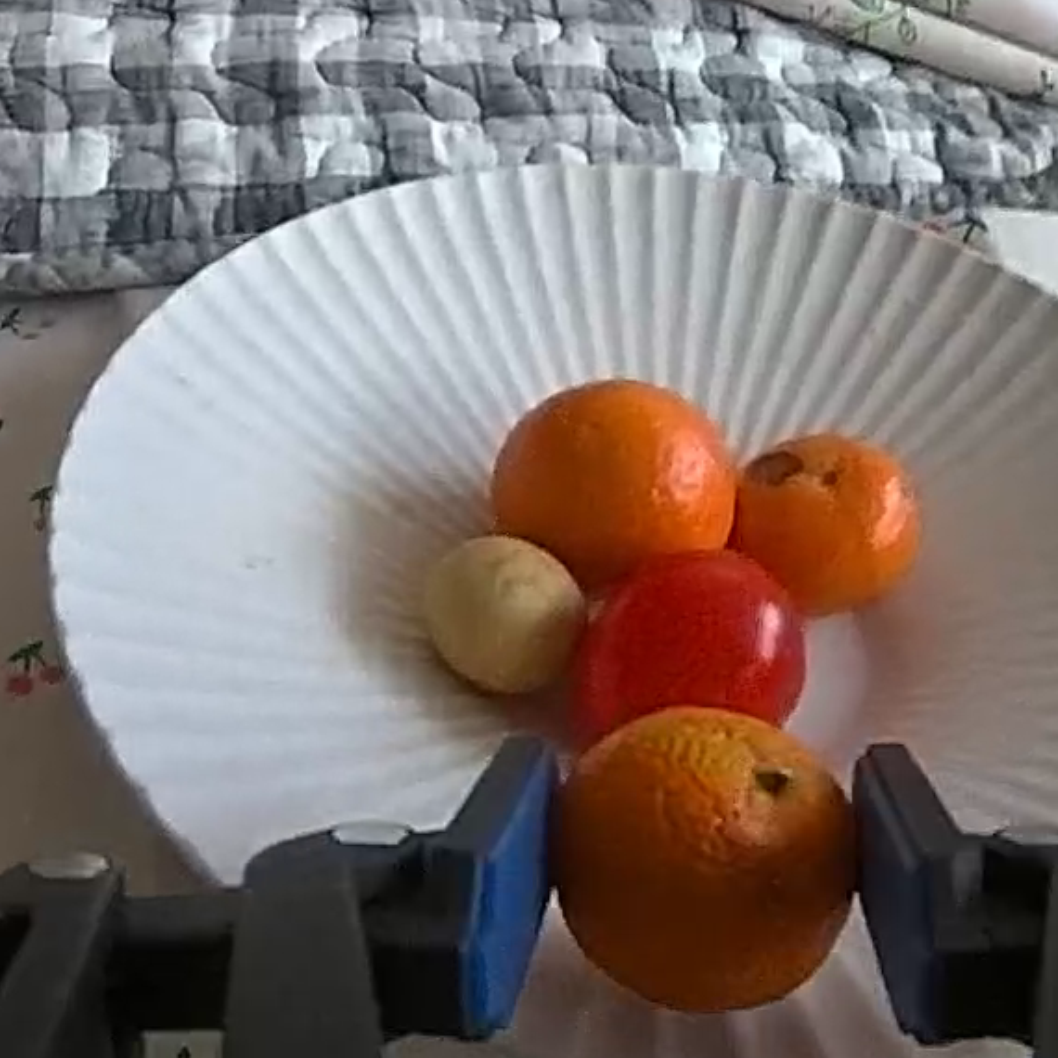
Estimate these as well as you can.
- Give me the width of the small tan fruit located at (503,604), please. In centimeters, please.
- Around 2.6 centimetres, I'd say.
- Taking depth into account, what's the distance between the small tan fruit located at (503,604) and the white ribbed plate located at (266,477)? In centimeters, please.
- 5.2 centimetres or so.
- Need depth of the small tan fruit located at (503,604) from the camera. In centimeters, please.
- About 21.7 centimetres.
